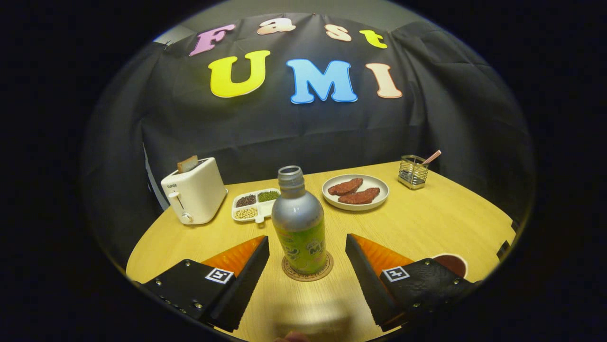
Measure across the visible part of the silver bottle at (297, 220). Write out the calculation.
True size ≈ 5.5 cm
Edge pixels: (273, 223), (324, 218)
Apparent size = √((324 - 273)² + (223 - 218)²) = 51 px
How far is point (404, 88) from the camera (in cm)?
66.4
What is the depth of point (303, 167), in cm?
72.1
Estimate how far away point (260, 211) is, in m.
0.390
